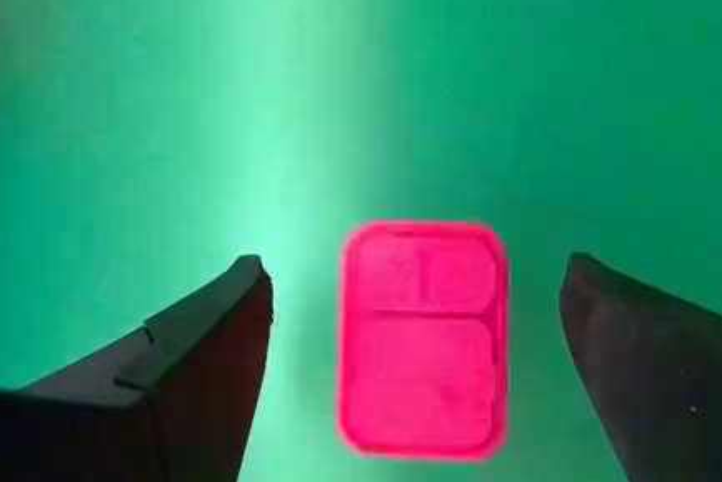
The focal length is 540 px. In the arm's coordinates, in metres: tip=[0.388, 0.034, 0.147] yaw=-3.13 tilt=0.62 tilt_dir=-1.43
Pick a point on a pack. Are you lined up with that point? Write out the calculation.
Pack: at (422, 339)
Where the gripper would land, going straight down: (416, 299)
Offset right in the image ~ 0.002 m
Offset up in the image ~ -0.011 m
Image right, in the arm's axes = (cos(yaw), sin(yaw)) = (cos(-3.13), sin(-3.13)) = (-1.000, -0.012)
Image up, in the arm's axes = (-sin(yaw), cos(yaw)) = (0.012, -1.000)
Move = offset right * image right + offset up * image up = 0.002 * (-1.000, -0.012) + (-0.011) * (0.012, -1.000) = (-0.002, 0.011) m
Goal = tip + move = (0.388, 0.034) + (-0.002, 0.011) = (0.386, 0.045) m
Length of the move = sqrt((-0.002)**2 + 0.011**2) = 0.011 m
Lined up (within 0.02 m)? 0.011 < 0.02, so yes
